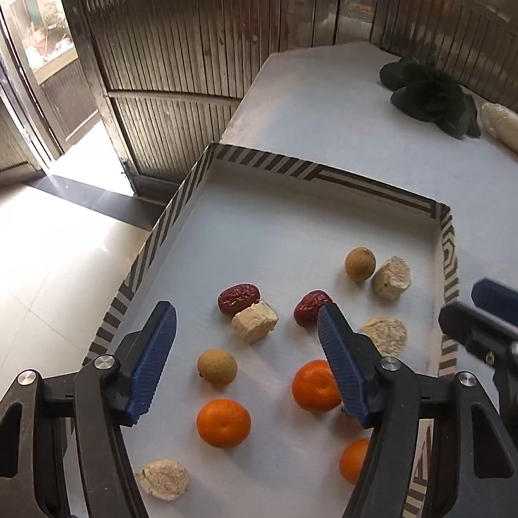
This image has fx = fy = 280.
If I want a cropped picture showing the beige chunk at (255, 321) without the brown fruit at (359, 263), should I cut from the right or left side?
Right.

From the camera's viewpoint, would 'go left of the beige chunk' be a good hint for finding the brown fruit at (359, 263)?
No.

